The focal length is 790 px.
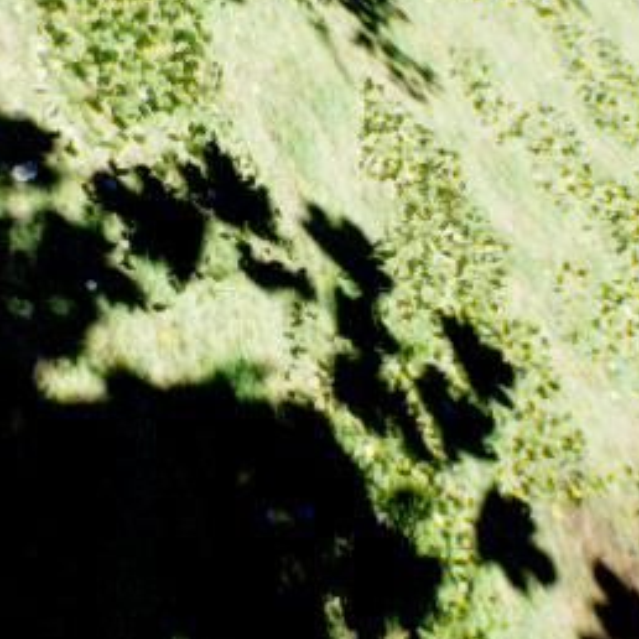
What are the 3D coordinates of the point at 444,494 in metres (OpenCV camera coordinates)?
(0.81, 1.14, 5.64)

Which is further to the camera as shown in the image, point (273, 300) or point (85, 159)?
point (273, 300)

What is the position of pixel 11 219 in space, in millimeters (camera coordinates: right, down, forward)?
(-1619, -525, 3965)

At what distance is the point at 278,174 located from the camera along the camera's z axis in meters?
5.82

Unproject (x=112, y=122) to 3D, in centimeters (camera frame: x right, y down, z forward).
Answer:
(-131, -125, 479)

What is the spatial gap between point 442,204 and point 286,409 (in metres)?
3.24

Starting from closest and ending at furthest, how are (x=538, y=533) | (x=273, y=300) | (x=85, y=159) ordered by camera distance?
(x=85, y=159), (x=273, y=300), (x=538, y=533)

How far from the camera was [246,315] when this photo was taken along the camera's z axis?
495cm

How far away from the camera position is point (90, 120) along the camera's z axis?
4609 millimetres

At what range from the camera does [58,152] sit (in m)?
4.34

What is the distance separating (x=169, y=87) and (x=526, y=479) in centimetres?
398

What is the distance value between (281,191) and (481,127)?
4.01m

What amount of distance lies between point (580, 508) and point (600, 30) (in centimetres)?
1114

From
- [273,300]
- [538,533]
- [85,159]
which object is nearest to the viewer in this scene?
[85,159]

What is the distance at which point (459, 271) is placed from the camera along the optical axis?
7.08 meters

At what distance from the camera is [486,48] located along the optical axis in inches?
404

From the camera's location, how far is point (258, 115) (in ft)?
19.6

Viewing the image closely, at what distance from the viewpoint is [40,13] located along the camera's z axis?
4717mm

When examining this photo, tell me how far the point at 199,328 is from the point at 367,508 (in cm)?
148

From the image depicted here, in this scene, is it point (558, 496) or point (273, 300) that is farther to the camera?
point (558, 496)

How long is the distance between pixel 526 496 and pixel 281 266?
2626 mm

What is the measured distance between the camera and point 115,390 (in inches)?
159
